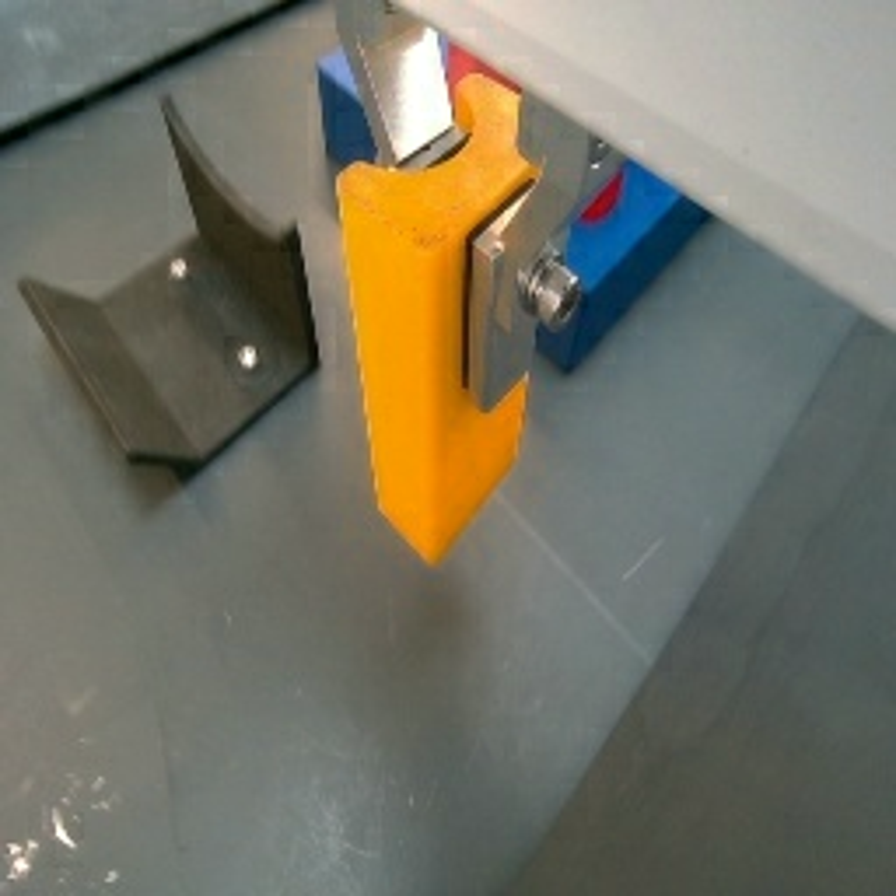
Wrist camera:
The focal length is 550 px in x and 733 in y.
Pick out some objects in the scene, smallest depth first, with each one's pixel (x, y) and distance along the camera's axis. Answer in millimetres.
1. blue block: [617, 257]; 288 mm
2. black plastic bracket: [194, 348]; 310 mm

